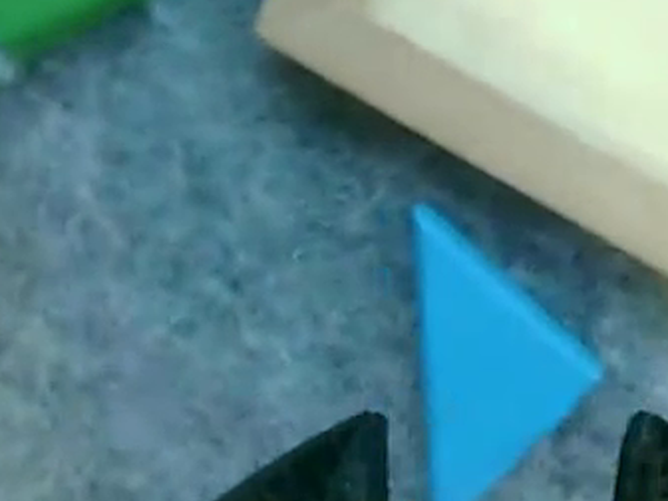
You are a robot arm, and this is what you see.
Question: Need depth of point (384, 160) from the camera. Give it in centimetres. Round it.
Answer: Close to 13 centimetres.

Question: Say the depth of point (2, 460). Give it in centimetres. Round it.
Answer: I'd estimate 15 centimetres.

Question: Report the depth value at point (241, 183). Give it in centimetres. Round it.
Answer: Close to 13 centimetres.

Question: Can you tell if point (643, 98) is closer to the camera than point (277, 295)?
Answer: Yep

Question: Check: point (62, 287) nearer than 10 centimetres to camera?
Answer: Nope

